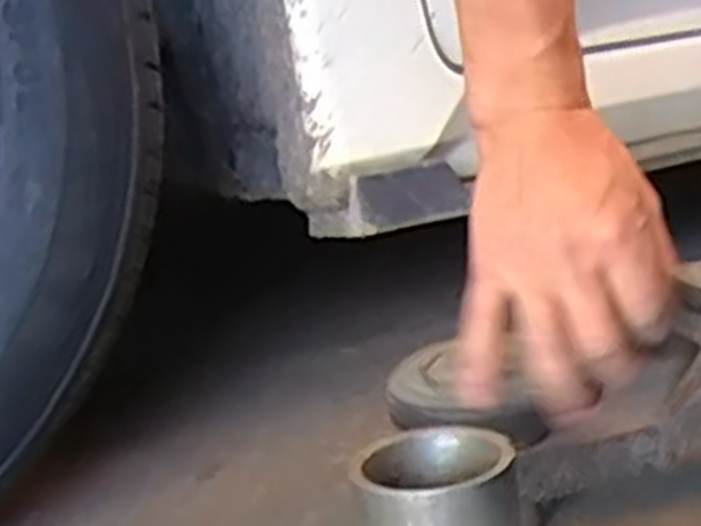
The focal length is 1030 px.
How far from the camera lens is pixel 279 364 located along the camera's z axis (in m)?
0.918

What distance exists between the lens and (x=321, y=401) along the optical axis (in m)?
0.826

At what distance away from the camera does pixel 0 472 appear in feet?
1.883

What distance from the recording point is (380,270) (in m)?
1.024

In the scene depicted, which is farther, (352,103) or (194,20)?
(194,20)

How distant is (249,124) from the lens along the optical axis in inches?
31.05

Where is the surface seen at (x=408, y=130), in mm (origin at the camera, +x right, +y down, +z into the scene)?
(40, -88, 702)

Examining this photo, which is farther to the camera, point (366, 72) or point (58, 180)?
point (366, 72)

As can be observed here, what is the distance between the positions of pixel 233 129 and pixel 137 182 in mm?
218

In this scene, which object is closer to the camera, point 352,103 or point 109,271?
point 109,271

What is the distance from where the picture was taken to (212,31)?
78.3cm

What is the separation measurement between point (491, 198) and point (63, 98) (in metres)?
0.235

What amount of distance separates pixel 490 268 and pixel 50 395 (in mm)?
257

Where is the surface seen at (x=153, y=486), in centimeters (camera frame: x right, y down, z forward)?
(-13.3, 15.2, 69.9)

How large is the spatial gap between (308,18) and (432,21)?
9.4 cm

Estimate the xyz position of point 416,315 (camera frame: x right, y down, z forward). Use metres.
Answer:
(0.065, 0.052, 1.009)

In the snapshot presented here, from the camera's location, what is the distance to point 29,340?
1.858 ft

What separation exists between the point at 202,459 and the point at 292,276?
272 millimetres

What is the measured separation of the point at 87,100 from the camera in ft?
1.899

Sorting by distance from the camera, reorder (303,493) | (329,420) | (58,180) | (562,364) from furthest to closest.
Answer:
(329,420) > (303,493) > (58,180) > (562,364)

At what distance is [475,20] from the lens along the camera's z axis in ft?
1.610

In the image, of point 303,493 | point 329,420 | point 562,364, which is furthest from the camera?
point 329,420

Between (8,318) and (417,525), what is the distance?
31.3 centimetres
